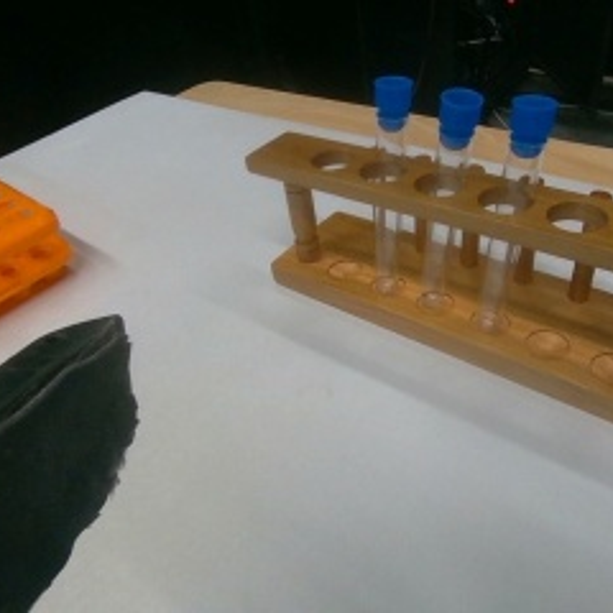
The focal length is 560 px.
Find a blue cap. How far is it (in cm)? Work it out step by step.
Position in the image: (463, 103)
Opposite edges: (461, 88), (461, 146)
Span in the image = 146 - 88 = 58 px
Real span ≈ 2.3 cm
Distance = focal length × real span / span in the image = 560 × 2.3 / 58 = 22.2 cm
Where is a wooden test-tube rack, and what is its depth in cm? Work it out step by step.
Position in the image: (591, 346)
Opposite edges: (492, 368), (537, 186)
Span in the image = √((537 - 492)² + (368 - 186)²) = 187 px
Real span ≈ 8.7 cm
Distance = focal length × real span / span in the image = 560 × 8.7 / 187 = 26.1 cm
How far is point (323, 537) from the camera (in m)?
0.218
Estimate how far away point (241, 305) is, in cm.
33.3
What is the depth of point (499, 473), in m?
0.230
